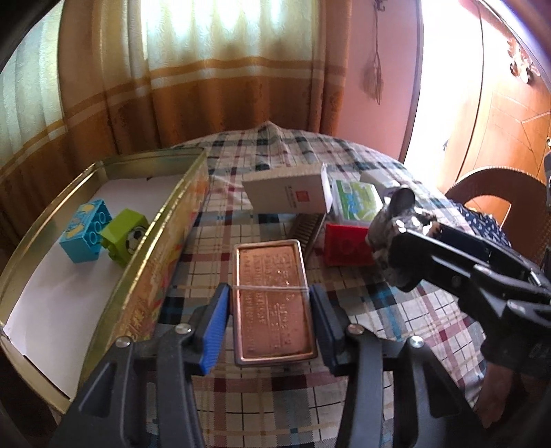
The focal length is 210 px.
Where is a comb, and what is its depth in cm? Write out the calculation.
Pixel: (306, 231)
Edge pixels: (291, 227), (316, 238)
Size in the image = √((316 − 291)² + (238 − 227)²) = 27 px
Actual size ≈ 2.4 cm
Distance = focal length × actual size ÷ size in the image = 210 × 2.4 ÷ 27 = 18.7 cm
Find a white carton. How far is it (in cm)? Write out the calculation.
Pixel: (285, 192)
Edge pixels: (283, 166), (290, 213)
Size in the image = √((290 − 283)² + (213 − 166)²) = 48 px
Actual size ≈ 4.5 cm
Distance = focal length × actual size ÷ size in the image = 210 × 4.5 ÷ 48 = 19.7 cm
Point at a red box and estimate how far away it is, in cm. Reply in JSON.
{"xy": [348, 248], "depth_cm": 15.8}
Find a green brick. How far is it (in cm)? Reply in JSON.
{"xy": [126, 236], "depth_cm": 14.1}
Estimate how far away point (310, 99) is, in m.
0.559
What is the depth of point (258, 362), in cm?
8.9
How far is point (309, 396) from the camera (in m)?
0.097
